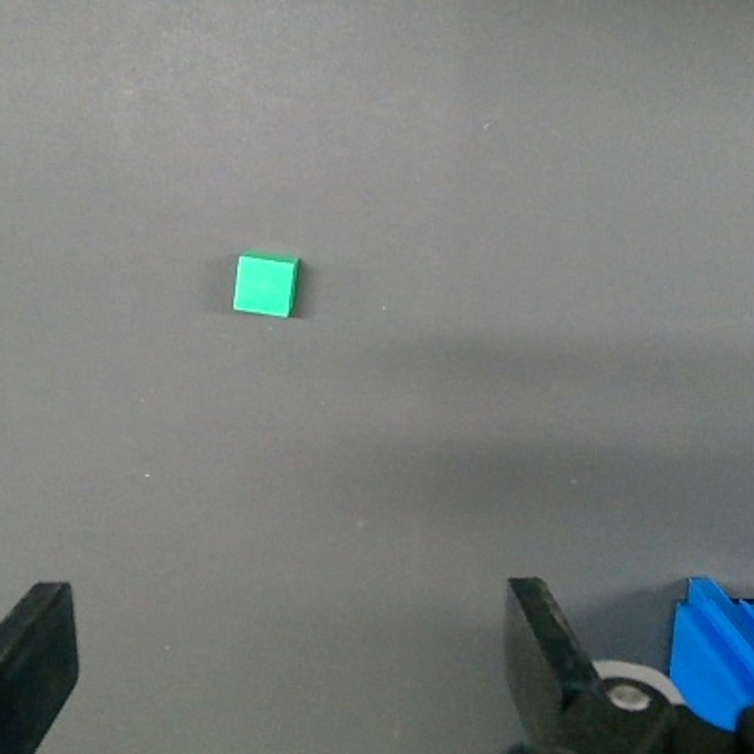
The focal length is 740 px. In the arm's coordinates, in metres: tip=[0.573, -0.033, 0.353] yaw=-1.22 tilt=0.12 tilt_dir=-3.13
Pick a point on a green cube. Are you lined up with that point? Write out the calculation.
Green cube: pixel (266, 278)
Where the gripper would land: (345, 334)
Gap right in the picture ~ -0.049 m
Gap up in the picture ~ 0.043 m
Picture right, in the arm's axes = (cos(yaw), sin(yaw)) = (cos(-1.22), sin(-1.22)) = (0.344, -0.939)
Picture up, in the arm's axes = (-sin(yaw), cos(yaw)) = (0.939, 0.344)
Move = gap right * picture right + gap up * picture up = -0.049 * (0.344, -0.939) + 0.043 * (0.939, 0.344) = (0.024, 0.061) m
Goal = tip + move = (0.573, -0.033) + (0.024, 0.061) = (0.597, 0.028) m
Length of the move = sqrt(0.024**2 + 0.061**2) = 0.066 m
Lined up (within 0.02 m)? 0.066 >= 0.02, so no
